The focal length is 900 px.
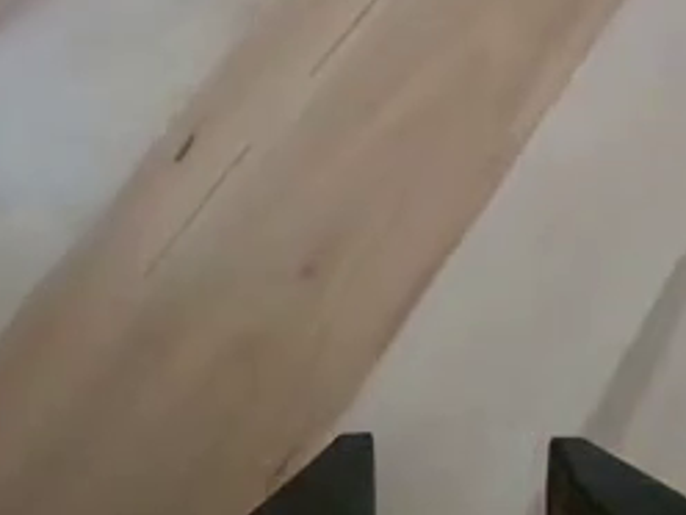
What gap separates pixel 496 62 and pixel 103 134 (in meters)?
0.057

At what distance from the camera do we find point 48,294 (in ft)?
0.316

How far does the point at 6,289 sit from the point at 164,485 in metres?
0.030

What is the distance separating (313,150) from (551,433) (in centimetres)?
6.5

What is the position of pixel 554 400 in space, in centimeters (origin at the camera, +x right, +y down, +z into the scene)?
(3.5, 2.3, 14.3)

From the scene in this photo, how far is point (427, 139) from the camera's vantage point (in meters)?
0.122

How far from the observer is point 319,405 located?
11.8 cm

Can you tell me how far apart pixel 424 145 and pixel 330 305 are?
0.025 meters

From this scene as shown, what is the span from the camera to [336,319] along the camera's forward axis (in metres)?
0.117

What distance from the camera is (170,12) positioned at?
100 mm

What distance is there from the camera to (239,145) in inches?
4.19

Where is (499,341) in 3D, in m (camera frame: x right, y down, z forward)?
(0.024, 0.013, 0.134)

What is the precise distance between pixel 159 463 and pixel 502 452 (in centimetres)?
5.7

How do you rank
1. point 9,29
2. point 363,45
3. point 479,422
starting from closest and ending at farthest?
point 9,29, point 363,45, point 479,422

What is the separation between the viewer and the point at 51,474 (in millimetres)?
99

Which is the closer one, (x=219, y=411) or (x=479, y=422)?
(x=219, y=411)

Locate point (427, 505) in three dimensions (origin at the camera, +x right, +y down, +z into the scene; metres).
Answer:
(0.013, 0.037, 0.131)

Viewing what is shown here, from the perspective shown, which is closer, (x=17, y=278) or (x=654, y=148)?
(x=17, y=278)

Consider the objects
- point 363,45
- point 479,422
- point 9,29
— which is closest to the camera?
point 9,29

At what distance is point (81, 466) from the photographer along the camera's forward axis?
101mm

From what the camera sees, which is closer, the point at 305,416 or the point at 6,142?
the point at 6,142

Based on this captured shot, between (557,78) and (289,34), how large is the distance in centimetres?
4.6

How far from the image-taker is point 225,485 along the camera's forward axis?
111 mm
